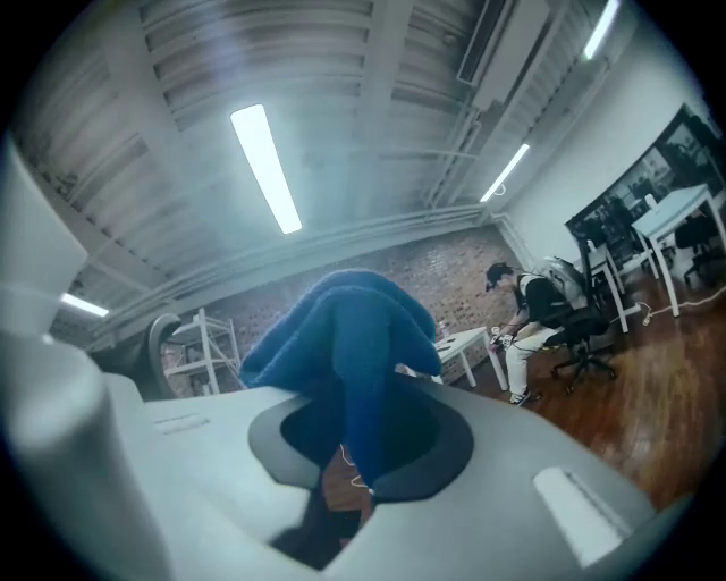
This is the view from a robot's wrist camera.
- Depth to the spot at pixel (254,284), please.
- Approx. 7.1 ft
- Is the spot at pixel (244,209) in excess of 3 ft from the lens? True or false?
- True
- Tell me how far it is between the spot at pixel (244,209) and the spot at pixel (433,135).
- Approx. 7.9 ft
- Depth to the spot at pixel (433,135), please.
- Approx. 5.1 ft
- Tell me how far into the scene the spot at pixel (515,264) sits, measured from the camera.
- Approx. 9.8 ft
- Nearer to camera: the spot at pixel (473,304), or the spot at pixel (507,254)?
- The spot at pixel (473,304)
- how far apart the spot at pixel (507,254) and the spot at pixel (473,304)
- Approx. 5.7 ft
